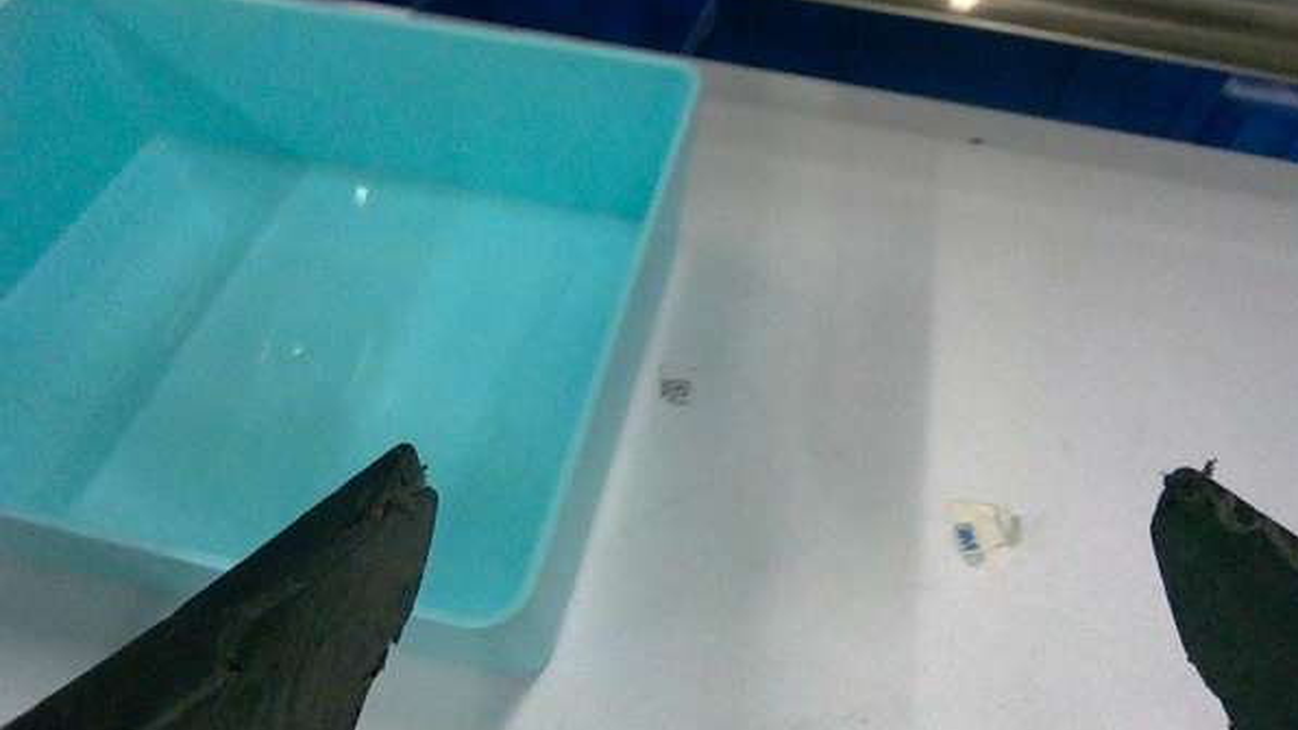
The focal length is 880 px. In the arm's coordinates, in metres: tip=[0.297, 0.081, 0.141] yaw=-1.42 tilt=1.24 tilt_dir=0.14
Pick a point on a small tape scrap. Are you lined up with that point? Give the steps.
Small tape scrap: pixel (983, 528)
Going straight down, the gripper lands: below the image
Gap right in the image ≈ 0.102 m
Gap up in the image ≈ 0.105 m
Image right, in the arm's axes = (cos(yaw), sin(yaw)) = (cos(-1.42), sin(-1.42)) = (0.150, -0.989)
Image up, in the arm's axes = (-sin(yaw), cos(yaw)) = (0.989, 0.150)
Move = gap right · image right + gap up · image up = 0.102 · (0.150, -0.989) + 0.105 · (0.989, 0.150) = (0.119, -0.085) m
Target = tip + move = (0.297, 0.081) + (0.119, -0.085) = (0.416, -0.004) m
Distance to move = √(0.119² + (-0.085)²) = 0.146 m
Lined up (within 0.02 m)? 0.146 ≥ 0.02, so no
